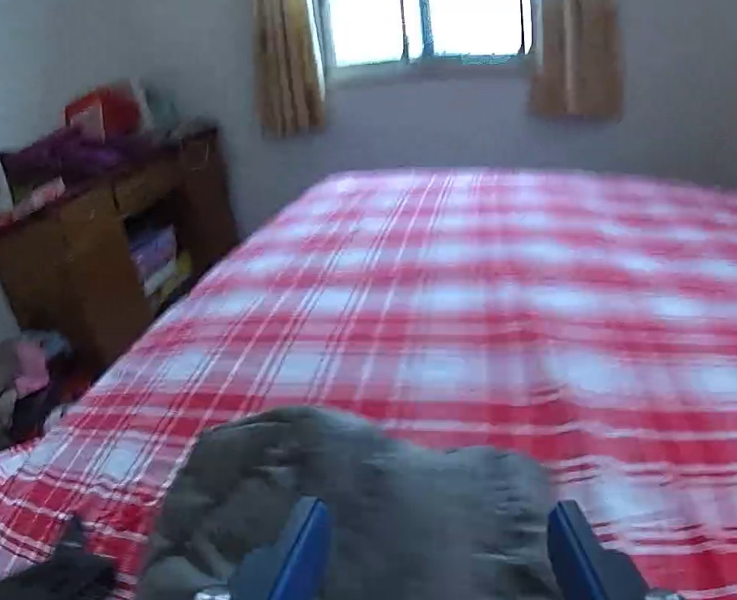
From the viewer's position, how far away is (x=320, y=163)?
2.179 meters

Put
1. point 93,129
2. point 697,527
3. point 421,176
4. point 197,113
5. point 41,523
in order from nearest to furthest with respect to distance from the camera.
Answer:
point 697,527 < point 41,523 < point 421,176 < point 93,129 < point 197,113

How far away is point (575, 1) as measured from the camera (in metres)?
1.457

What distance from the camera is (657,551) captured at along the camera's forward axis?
0.841 feet

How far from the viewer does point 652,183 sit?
1117 millimetres

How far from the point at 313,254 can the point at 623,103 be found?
1.594 meters

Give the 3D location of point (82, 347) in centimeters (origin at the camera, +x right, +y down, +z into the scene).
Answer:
(-110.1, 12.4, 154.9)

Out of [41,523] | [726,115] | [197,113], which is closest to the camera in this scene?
[41,523]

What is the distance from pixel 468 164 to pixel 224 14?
141.1cm

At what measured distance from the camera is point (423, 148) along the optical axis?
203.2 cm

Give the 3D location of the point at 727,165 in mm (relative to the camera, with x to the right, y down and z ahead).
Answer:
(1539, -698, 1580)

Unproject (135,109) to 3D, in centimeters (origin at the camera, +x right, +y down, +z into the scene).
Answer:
(-114.5, -97.0, 195.1)

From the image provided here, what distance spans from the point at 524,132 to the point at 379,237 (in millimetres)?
1330

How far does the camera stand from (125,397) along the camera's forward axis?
54.1 cm

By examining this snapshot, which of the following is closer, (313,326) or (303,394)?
(303,394)

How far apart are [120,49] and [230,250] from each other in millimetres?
1361

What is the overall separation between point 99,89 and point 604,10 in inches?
84.57

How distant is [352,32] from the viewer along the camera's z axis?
1941mm

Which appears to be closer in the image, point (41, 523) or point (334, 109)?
point (41, 523)

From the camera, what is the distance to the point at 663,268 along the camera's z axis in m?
0.650

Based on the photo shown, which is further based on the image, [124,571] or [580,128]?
[580,128]

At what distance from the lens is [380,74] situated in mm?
1921

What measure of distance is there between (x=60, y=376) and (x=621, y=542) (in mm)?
1809
